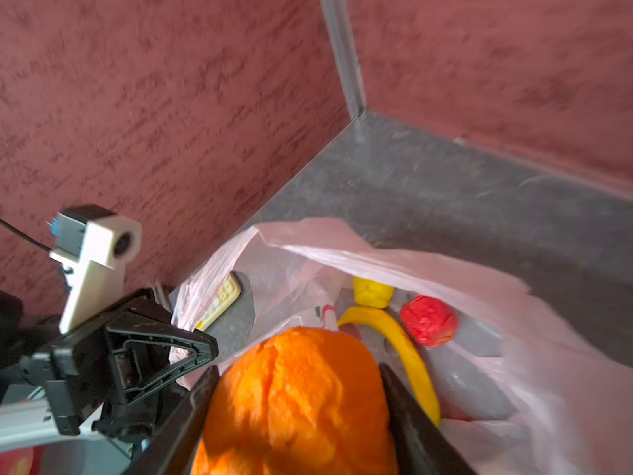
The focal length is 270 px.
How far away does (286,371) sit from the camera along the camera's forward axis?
0.075 metres

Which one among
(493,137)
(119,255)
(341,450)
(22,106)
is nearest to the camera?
(341,450)

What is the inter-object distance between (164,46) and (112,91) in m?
0.120

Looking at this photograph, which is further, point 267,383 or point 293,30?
point 293,30

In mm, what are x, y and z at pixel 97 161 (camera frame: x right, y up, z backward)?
(-420, 136, -467)

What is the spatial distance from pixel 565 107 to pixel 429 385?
1.426 feet

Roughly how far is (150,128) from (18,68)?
0.624ft

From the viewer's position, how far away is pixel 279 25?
558 mm

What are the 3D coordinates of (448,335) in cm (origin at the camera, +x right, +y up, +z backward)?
(18.0, -12.5, -39.2)

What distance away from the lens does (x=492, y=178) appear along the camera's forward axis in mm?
523

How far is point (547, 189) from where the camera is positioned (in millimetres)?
481

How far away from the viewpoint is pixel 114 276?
0.692 feet

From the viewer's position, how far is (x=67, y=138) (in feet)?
1.392

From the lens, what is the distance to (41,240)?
471 mm

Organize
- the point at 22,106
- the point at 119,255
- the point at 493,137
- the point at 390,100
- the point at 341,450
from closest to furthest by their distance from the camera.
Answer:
the point at 341,450, the point at 119,255, the point at 22,106, the point at 493,137, the point at 390,100

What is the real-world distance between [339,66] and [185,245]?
0.597 m

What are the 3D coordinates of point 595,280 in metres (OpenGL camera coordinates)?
(0.372, -0.053, -0.399)

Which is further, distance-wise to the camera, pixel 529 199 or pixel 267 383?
pixel 529 199

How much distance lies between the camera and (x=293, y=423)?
0.068 meters

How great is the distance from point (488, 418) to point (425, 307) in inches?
5.39

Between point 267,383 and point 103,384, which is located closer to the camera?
point 267,383

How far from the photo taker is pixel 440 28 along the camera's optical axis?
480mm

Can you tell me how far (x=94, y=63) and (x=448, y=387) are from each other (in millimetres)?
715
